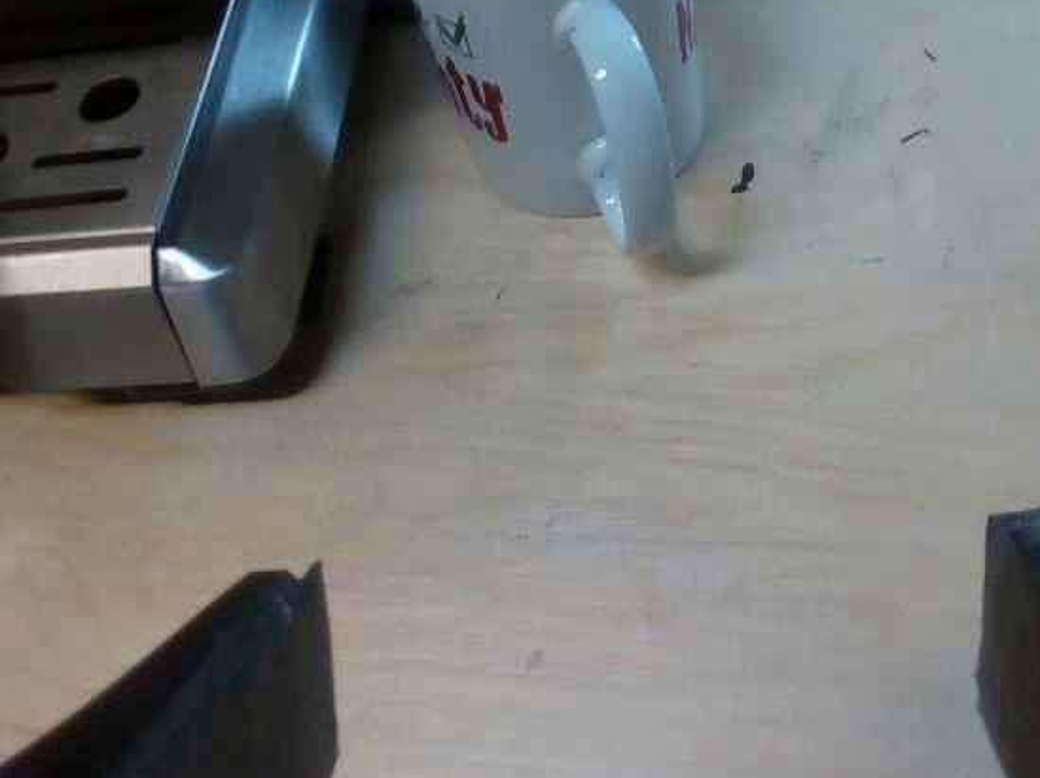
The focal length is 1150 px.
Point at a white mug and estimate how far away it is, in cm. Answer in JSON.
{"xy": [548, 44], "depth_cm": 31.0}
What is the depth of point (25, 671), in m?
0.311
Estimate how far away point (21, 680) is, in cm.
30.9
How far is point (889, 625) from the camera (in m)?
0.283
